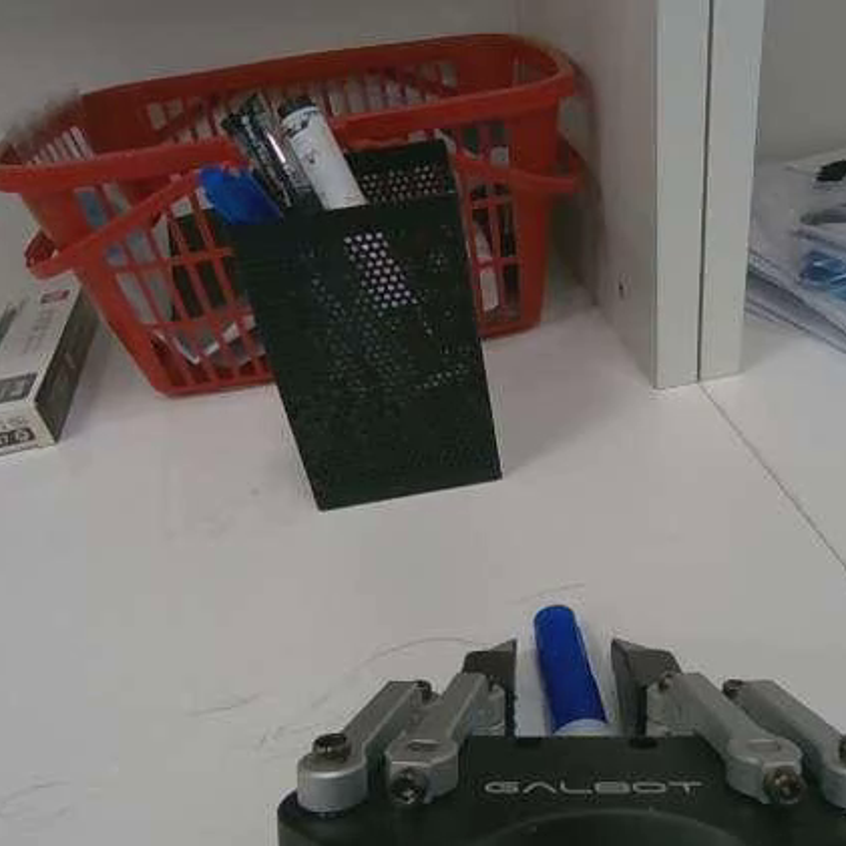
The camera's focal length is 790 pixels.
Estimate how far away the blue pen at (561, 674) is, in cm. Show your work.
Actual span ≈ 1.4 cm
Edge pixels: (541, 681), (591, 666)
Span in pixels = √((591 - 541)² + (681 - 666)²) = 52 px
Depth = focal length · actual span / span in pixels = 790 · 1.4 / 52 = 21.3 cm
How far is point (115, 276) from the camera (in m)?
0.33
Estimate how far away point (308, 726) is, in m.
0.22
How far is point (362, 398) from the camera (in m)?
0.27
